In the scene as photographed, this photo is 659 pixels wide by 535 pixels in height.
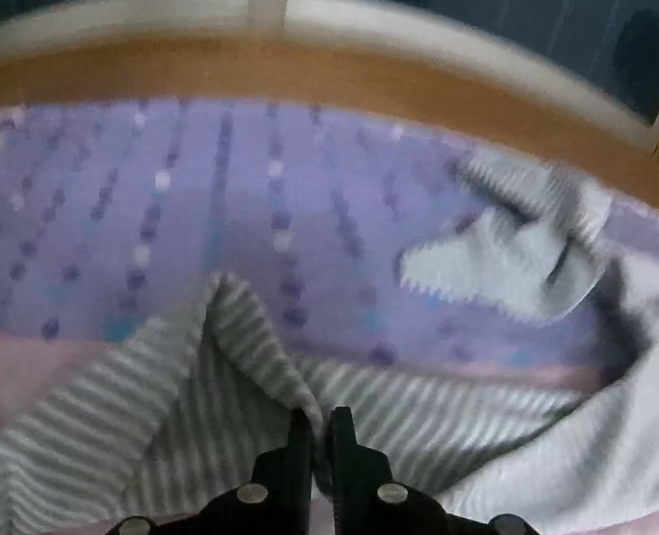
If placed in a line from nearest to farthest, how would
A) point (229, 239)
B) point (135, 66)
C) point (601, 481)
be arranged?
point (601, 481) → point (229, 239) → point (135, 66)

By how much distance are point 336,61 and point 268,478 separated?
0.367m

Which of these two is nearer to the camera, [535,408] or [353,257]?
[535,408]

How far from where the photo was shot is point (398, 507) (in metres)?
0.070

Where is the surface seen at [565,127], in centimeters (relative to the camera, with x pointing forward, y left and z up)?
(39.4, -29.5, 18.8)

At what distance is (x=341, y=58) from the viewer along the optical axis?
13.39 inches

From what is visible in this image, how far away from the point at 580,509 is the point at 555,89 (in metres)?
0.550

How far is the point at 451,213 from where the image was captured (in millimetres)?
284

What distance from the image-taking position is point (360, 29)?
402mm

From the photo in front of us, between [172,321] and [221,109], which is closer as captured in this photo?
[172,321]

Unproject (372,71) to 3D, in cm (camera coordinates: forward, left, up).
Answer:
(35.1, -4.4, 20.1)

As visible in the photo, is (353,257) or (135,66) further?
(135,66)

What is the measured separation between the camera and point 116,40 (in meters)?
0.296

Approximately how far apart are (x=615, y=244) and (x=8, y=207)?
1.860ft

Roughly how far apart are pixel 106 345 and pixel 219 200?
0.126m

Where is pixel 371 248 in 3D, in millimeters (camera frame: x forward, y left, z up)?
(237, -26, 12)

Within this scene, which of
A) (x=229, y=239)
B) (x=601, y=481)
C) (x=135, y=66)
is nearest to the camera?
(x=601, y=481)

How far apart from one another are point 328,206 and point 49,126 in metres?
0.296

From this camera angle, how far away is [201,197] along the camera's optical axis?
0.246m

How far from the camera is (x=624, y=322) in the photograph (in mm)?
220

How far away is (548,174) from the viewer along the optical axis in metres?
0.281

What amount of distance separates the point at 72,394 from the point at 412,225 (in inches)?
8.94

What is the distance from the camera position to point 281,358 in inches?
5.33
